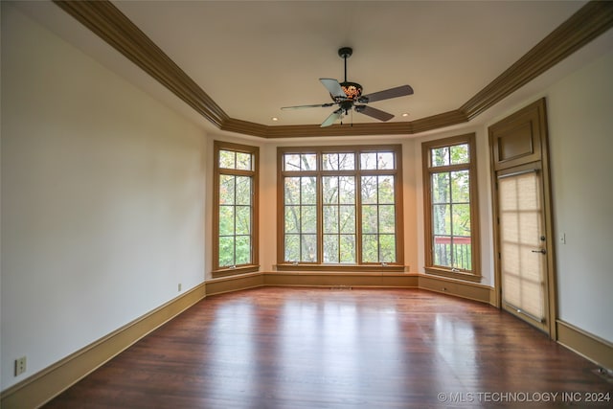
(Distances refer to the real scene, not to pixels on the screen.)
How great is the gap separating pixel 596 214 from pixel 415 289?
299 cm

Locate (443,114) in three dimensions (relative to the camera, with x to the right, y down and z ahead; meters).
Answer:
(2.24, -1.47, 4.57)

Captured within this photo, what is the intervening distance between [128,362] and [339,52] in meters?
3.65

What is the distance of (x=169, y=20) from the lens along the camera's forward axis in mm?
2363

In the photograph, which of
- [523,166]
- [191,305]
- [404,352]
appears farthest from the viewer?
[191,305]

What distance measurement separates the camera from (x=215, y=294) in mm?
4836

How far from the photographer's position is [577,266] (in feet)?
9.49

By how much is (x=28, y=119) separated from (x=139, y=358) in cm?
228

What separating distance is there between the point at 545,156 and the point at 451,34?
1853mm

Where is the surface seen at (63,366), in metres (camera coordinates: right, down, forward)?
(-1.98, 1.32, 2.29)

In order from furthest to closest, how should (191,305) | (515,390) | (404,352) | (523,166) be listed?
1. (191,305)
2. (523,166)
3. (404,352)
4. (515,390)

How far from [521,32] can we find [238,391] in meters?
3.93

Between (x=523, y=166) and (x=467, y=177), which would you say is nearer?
(x=523, y=166)

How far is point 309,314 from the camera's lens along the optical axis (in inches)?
154

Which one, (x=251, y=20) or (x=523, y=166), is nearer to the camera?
(x=251, y=20)

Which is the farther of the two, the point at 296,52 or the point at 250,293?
the point at 250,293

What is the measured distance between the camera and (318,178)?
554cm

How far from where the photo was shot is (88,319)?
2.53 meters

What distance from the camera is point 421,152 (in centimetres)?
521

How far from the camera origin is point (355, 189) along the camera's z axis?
5.46m

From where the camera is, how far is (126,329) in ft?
9.79

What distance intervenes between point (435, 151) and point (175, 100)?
430cm

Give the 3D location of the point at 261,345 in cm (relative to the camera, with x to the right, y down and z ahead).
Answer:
(-49, 151, 301)
